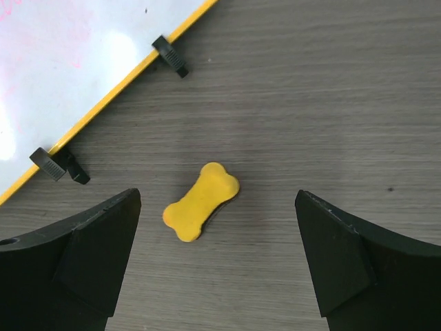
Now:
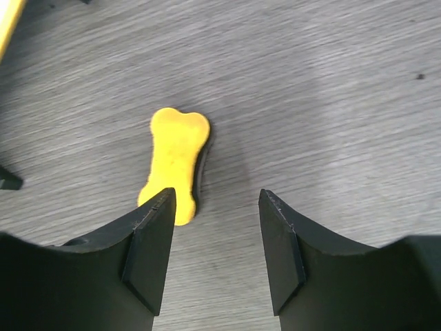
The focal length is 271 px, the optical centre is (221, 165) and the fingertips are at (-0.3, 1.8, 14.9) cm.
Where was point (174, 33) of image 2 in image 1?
[233, 111]
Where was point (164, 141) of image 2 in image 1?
[204, 182]
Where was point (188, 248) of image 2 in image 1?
[197, 264]
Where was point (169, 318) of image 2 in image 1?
[165, 317]
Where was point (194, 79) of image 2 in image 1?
[237, 146]
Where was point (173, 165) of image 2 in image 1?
[200, 201]
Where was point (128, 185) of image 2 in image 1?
[167, 204]
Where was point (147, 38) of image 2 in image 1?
[212, 109]
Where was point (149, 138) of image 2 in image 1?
[194, 176]
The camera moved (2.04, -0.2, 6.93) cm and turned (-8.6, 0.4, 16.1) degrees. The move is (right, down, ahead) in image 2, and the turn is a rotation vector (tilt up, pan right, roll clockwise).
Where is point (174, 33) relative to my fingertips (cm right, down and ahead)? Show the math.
Match in image 1: (233, 111)
Lens distortion: small
Without the rotation = (233, 111) rotated by (8.6, -0.4, -16.1) degrees = (210, 67)
Disparity in x = 210 - 174 = 36 px
Pixels from centre = 210 - 221 = -11 px
Depth = (focal length × move right - pixels from centre × move ahead) / disparity = (271 × 2.04 - (-11) × 6.93) / 36 = (552.84 - (-76.23)) / 36 = 629.07 / 36 = 17.5 cm
Right of the camera = (x - centre x) × depth / focal length = (174 - 221) × 17.5 / 271 = -3.0 cm
Down from the camera = (y - centre y) × depth / focal length = (33 - 165) × 17.5 / 271 = -8.5 cm
Offset = (right, down, depth) - fingertips = (-3.0, -8.5, 17.5) - (-0.3, 1.8, 14.9) = (-2.7, -10.3, 2.6) cm
Would closing now pinch that exact spot? no
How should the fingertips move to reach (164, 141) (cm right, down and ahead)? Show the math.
Match in image 1: (204, 182)
Lens distortion: small
Without the rotation = (204, 182) rotated by (8.6, -0.4, -16.1) degrees = (202, 146)
Disparity in x = 202 - 164 = 38 px
Pixels from centre = 202 - 221 = -19 px
Depth = (focal length × move right - pixels from centre × move ahead) / disparity = (271 × 2.04 - (-19) × 6.93) / 38 = (552.84 - (-131.67)) / 38 = 684.51 / 38 = 18.0 cm
Right of the camera = (x - centre x) × depth / focal length = (164 - 221) × 18.0 / 271 = -3.8 cm
Down from the camera = (y - centre y) × depth / focal length = (141 - 165) × 18.0 / 271 = -1.6 cm
Offset = (right, down, depth) - fingertips = (-3.8, -1.6, 18.0) - (-0.3, 1.8, 14.9) = (-3.5, -3.4, 3.1) cm
Would closing now pinch that exact spot? no
